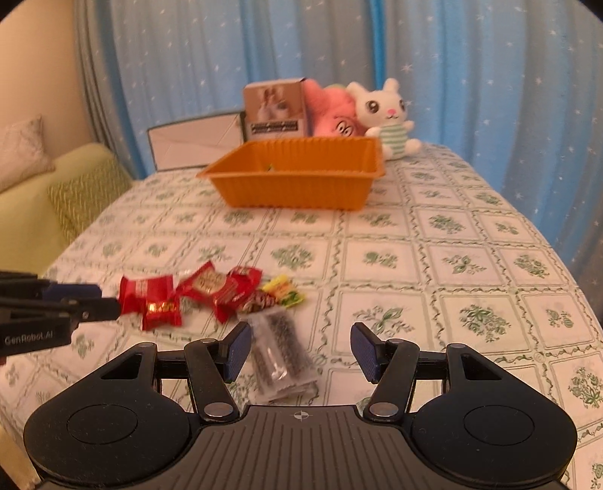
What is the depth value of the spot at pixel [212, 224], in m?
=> 0.410
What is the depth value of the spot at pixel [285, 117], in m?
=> 0.572
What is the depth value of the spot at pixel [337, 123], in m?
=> 0.566
